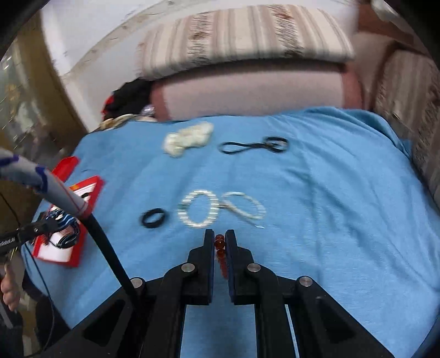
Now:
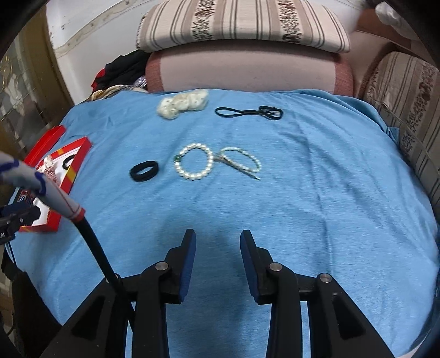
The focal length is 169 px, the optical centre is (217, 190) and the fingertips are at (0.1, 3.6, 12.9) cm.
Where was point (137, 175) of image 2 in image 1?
[145, 222]
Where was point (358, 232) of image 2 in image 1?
[355, 277]
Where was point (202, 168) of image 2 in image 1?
[206, 217]
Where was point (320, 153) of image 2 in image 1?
[324, 192]
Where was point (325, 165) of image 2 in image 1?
[329, 206]
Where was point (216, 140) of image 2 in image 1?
[220, 183]
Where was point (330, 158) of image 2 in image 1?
[334, 198]
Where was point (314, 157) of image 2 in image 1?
[317, 197]
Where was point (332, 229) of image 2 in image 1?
[328, 278]
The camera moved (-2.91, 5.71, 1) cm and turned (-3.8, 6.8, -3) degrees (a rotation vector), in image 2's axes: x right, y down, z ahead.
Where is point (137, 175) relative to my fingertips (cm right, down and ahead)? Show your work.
Match in image 1: (145, 222)
Lens distortion: too large to triangulate
Estimated depth ≈ 25.4 cm
Right of the camera ≈ -13.1 cm
Down from the camera ≈ -2.5 cm
Offset = (right, down, depth) − fingertips = (-13.1, -2.5, 25.4) − (0.1, 3.6, 12.9) = (-13.2, -6.1, 12.5) cm
Between the fingers? no
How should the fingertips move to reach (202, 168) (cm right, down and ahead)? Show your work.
Match in image 1: (206, 217)
Lens distortion: small
Corrected for the turn = (206, 217) rotated by (3.8, -6.8, 3) degrees = (185, 205)
Parallax in y = 205 − 168 = 37 px
Pixels from centre = 205 − 190 = 15 px
Depth = (focal length × move down − pixels from centre × move ahead) / parallax = (169 × 5.71 − 15 × 1) / 37 = (964.99 − 15) / 37 = 949.99 / 37 = 25.7 cm
Right of the camera = (x − centre x) × depth / focal length = (202 − 217) × 25.7 / 169 = -2.3 cm
Down from the camera = (y − centre y) × depth / focal length = (168 − 190) × 25.7 / 169 = -3.3 cm
Offset = (right, down, depth) − fingertips = (-2.3, -3.3, 25.7) − (0.1, 3.6, 12.9) = (-2.4, -6.9, 12.8) cm
Between the fingers? no
